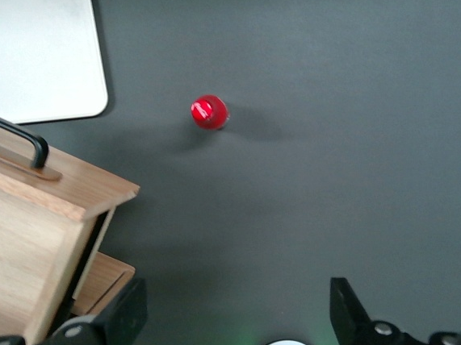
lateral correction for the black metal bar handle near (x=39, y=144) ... left
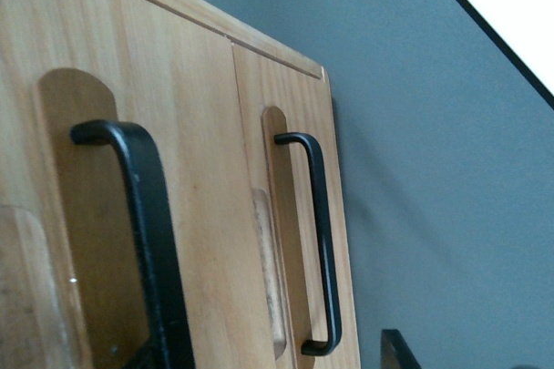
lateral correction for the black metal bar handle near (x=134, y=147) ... left
